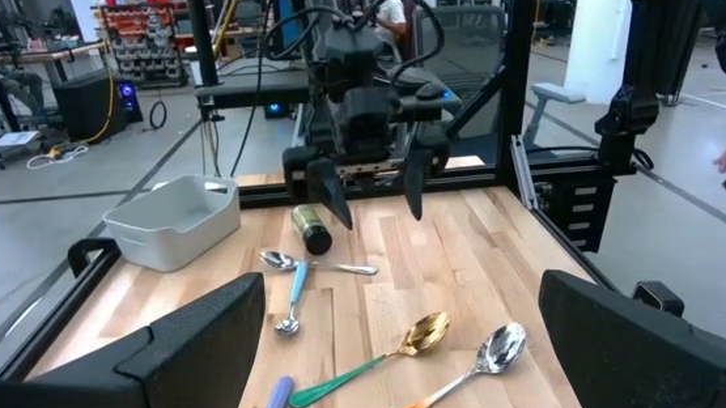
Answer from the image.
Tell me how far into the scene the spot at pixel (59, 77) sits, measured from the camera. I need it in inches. Approximately 163.6 in
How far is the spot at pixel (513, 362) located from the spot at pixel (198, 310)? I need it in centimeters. Approximately 45.4 cm
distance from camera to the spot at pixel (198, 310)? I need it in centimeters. Approximately 8.2 cm
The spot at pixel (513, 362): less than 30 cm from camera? No
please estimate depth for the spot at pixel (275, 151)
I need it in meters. Approximately 3.518 m
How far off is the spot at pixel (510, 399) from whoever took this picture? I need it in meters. Approximately 0.420 m
